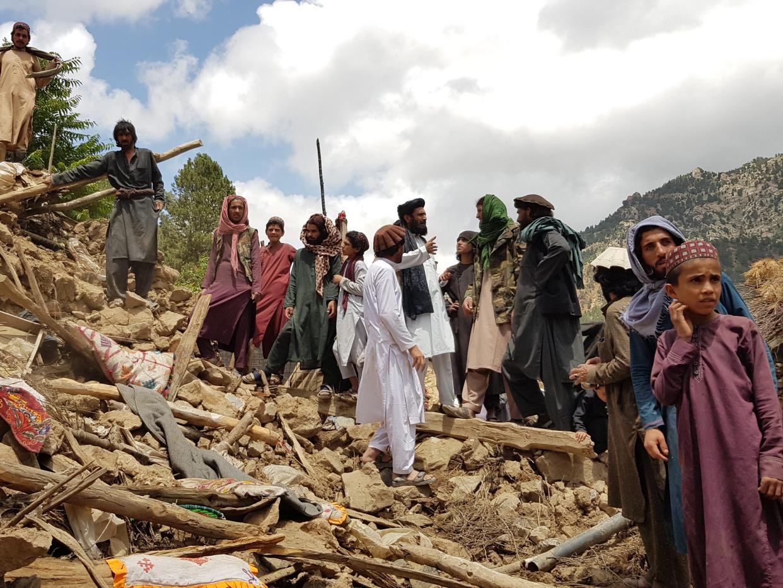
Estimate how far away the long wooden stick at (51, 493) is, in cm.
246.1
